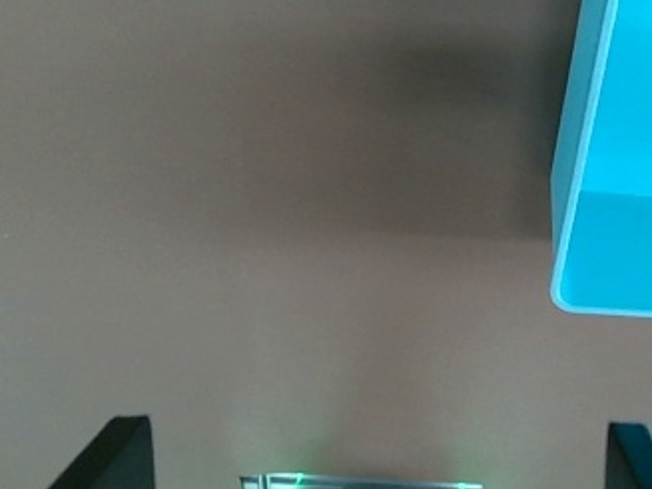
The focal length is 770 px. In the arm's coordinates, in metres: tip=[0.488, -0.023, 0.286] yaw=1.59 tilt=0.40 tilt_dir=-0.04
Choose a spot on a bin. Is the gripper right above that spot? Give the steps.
Bin: pixel (593, 76)
Where the gripper would land: (425, 7)
Gap right in the picture ≈ 0.074 m
Gap up in the picture ≈ 0.002 m
Picture right, in the arm's axes = (cos(yaw), sin(yaw)) = (cos(1.59), sin(1.59)) = (-0.019, 1.000)
Picture up, in the arm's axes = (-sin(yaw), cos(yaw)) = (-1.000, -0.019)
Move = gap right · picture right + gap up · picture up = 0.074 · (-0.019, 1.000) + 0.002 · (-1.000, -0.019) = (-0.003, 0.074) m
Target = tip + move = (0.488, -0.023) + (-0.003, 0.074) = (0.485, 0.051) m
Distance to move = √((-0.003)² + 0.074²) = 0.074 m
Lined up (within 0.02 m)? 0.074 ≥ 0.02, so no
